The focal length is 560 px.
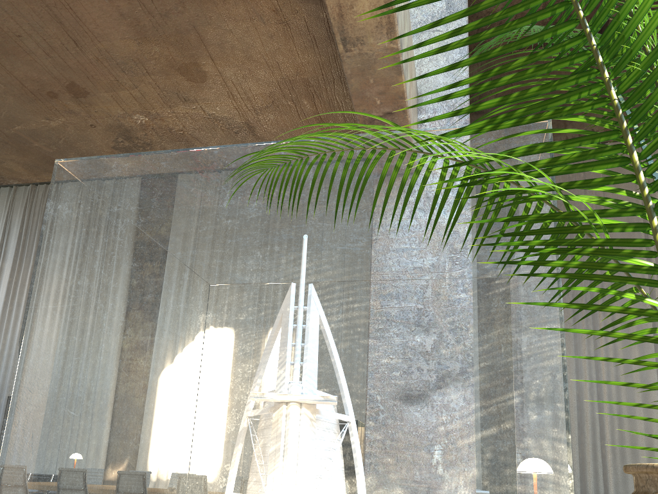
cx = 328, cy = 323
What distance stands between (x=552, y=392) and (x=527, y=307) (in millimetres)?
8228

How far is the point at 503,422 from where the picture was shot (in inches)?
2381

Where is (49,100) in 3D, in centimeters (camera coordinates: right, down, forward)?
(-223, -177, 449)

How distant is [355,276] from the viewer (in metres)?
63.7

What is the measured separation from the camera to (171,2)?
11.4 ft

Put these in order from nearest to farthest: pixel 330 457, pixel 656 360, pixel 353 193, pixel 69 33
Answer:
1. pixel 353 193
2. pixel 69 33
3. pixel 656 360
4. pixel 330 457

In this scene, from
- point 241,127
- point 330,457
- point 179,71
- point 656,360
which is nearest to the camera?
point 179,71

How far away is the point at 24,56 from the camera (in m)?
4.01

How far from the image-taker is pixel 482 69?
46.4ft

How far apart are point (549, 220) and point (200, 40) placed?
398 centimetres

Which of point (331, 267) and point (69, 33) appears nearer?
point (69, 33)

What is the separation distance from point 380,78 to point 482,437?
60.5 metres

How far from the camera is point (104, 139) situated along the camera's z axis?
4982 millimetres

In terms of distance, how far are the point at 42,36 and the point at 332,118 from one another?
211cm

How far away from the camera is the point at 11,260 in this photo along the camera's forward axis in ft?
51.0

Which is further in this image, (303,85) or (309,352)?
(309,352)

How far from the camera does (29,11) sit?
3.61 m

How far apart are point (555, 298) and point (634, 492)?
179 feet

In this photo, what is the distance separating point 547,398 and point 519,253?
12.9 m

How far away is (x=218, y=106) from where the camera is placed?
4.45m

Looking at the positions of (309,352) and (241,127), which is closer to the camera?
(241,127)

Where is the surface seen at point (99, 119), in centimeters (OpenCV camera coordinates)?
(-191, -170, 470)

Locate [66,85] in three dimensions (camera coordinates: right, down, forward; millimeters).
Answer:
(-1998, -1811, 4298)
